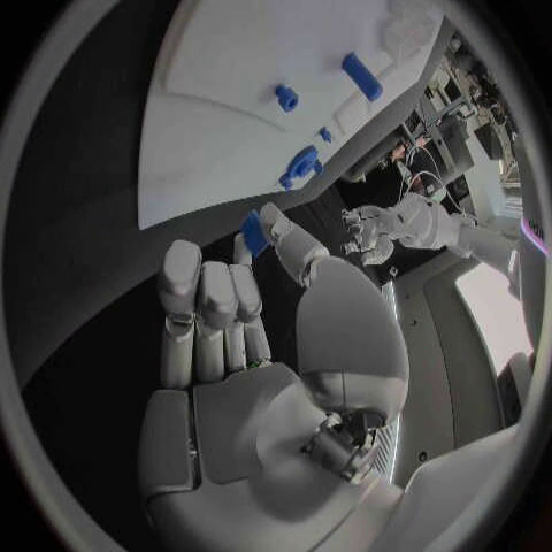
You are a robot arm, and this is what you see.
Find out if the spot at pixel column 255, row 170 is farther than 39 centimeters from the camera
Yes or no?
no
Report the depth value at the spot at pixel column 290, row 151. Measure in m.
0.188
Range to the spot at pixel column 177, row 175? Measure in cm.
10.2
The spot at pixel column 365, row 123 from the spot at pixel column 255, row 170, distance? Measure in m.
0.265
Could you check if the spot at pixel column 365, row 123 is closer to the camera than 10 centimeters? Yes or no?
no
